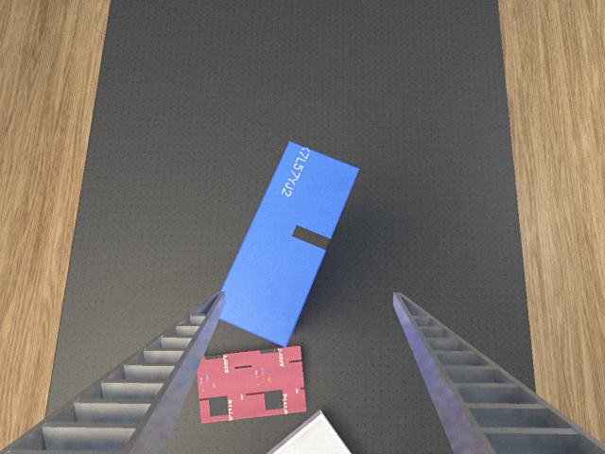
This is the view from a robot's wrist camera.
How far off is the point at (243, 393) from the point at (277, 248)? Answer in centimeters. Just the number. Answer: 25.0
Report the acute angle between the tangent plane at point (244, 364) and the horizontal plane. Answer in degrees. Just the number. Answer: 12
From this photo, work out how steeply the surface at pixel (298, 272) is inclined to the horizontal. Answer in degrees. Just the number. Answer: 0
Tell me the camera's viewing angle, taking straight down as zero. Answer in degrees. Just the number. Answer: 13
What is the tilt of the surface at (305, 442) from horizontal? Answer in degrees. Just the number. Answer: 0
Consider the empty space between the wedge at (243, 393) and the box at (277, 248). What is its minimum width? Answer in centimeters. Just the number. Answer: 1.0
